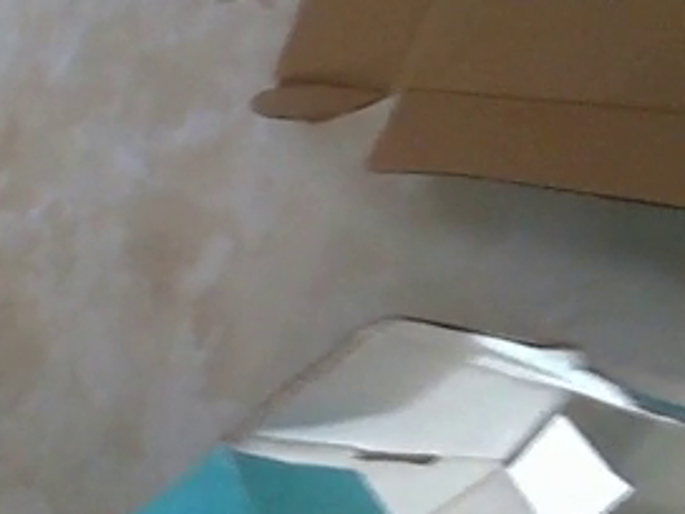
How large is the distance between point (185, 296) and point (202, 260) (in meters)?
0.01

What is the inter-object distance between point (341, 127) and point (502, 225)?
7.1cm

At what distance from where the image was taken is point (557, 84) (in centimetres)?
29.5

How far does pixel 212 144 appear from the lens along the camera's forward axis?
0.36m

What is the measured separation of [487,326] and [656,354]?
0.05 metres

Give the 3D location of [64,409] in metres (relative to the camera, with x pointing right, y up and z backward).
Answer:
(-0.104, -0.057, -0.361)

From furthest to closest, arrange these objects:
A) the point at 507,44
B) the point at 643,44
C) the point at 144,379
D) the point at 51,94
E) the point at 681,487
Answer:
the point at 51,94 > the point at 144,379 > the point at 507,44 > the point at 643,44 > the point at 681,487

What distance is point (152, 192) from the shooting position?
0.37 meters

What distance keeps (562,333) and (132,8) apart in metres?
0.23

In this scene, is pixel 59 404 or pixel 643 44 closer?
pixel 643 44

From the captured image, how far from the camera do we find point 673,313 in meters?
0.26

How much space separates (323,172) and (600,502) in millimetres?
141

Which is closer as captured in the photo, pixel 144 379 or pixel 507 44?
pixel 507 44

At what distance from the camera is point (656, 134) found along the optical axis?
0.876 ft

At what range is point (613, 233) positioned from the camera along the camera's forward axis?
277 millimetres

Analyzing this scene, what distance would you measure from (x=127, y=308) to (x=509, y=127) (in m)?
0.15

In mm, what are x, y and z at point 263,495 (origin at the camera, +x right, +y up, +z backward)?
(-12, -37, -151)

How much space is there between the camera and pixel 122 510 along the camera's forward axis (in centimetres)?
33.1

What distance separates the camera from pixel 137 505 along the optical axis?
1.079 feet

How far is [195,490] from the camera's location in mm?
152

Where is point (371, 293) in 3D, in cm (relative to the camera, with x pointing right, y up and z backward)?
(0.8, -1.2, -30.9)

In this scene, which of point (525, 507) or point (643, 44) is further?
point (643, 44)

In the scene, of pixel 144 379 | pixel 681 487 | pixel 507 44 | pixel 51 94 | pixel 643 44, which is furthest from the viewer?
pixel 51 94
